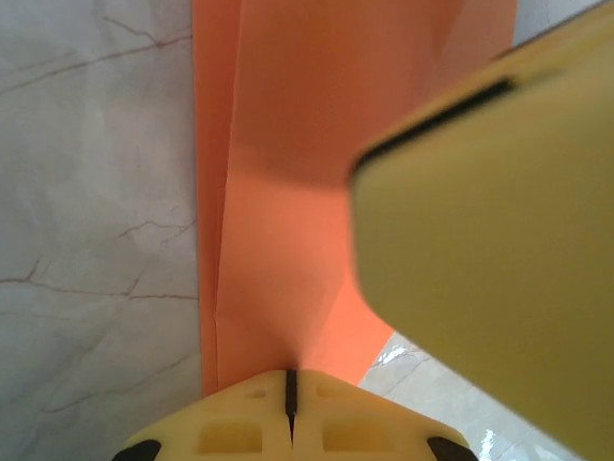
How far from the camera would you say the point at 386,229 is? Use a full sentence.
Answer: The distance from the camera to the point at 386,229 is 0.038 metres.
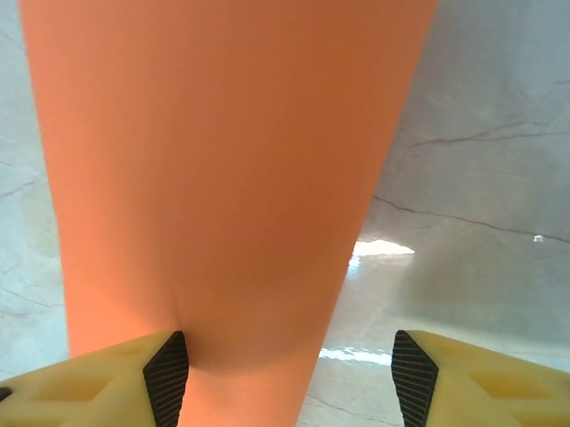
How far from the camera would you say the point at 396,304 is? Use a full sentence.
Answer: The distance from the camera to the point at 396,304 is 0.101 metres.
